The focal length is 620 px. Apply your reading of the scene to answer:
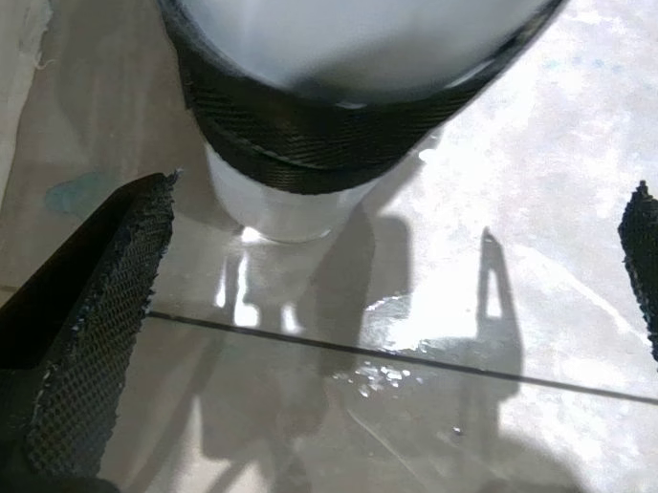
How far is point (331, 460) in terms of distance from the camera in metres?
0.24

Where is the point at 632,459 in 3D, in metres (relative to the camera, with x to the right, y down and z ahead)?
(0.128, 0.089, 0.256)

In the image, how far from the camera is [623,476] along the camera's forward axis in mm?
255

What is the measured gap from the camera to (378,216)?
254 mm

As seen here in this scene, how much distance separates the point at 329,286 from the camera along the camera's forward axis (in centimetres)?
24.7

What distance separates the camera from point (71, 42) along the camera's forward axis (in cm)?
24.7

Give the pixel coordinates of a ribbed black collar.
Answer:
[309,138]

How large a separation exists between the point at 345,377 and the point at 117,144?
0.421ft

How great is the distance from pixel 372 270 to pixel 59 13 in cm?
16.5

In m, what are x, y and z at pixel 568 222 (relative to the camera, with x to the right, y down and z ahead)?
(0.104, -0.011, 0.266)

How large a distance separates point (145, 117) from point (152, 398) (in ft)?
0.36

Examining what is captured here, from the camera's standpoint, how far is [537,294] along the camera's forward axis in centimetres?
26.0

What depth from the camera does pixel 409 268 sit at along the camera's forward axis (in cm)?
25.3

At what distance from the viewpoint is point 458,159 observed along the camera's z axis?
262mm

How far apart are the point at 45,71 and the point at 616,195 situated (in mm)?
246
